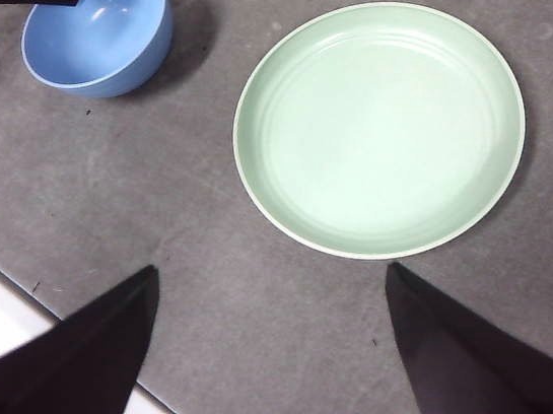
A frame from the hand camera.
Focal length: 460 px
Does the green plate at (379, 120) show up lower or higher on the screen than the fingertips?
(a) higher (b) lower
(a) higher
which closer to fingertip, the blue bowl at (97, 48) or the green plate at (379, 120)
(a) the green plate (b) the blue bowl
(a) the green plate
